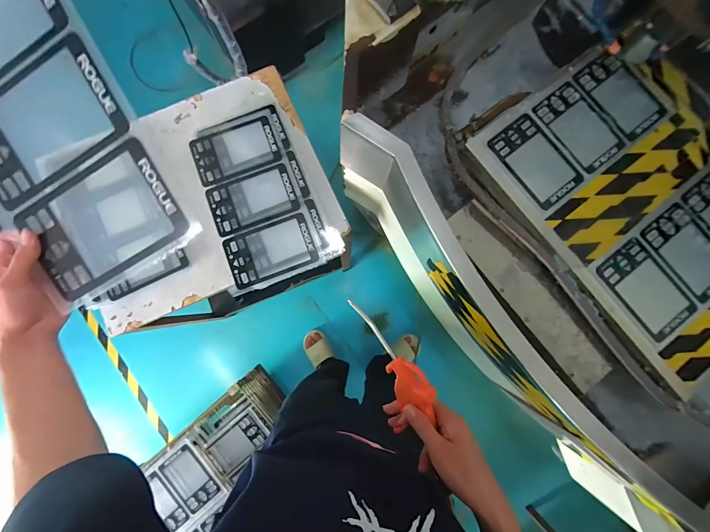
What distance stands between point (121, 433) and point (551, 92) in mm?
2217

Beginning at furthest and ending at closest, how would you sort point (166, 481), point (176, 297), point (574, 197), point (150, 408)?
point (150, 408)
point (166, 481)
point (176, 297)
point (574, 197)

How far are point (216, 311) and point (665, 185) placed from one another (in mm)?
1442

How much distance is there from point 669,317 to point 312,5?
5.039 ft

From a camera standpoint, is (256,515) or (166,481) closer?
(256,515)

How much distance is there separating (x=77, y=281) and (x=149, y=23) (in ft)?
5.748

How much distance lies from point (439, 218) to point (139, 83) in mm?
1824

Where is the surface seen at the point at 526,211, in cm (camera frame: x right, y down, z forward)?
(36.6, -11.6, 64.6)

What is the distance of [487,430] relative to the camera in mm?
1342

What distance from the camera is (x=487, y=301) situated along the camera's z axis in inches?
18.55

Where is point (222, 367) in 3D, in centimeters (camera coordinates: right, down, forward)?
(-67.3, 51.6, 153.9)

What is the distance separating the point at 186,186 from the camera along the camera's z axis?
67.9 cm

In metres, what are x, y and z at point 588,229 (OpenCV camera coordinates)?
(0.504, -0.080, 0.653)

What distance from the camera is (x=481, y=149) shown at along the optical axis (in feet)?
2.140

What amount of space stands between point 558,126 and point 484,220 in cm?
25.7

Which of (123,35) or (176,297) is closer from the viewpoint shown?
(176,297)

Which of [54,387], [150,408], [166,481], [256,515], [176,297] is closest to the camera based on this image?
[54,387]

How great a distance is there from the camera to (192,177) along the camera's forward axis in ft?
2.232

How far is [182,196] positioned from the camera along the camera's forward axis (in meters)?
0.681

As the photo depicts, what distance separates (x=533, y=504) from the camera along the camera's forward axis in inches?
50.29

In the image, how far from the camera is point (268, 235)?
0.867 meters

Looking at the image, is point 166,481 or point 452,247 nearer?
point 452,247

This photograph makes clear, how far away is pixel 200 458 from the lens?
100.5cm
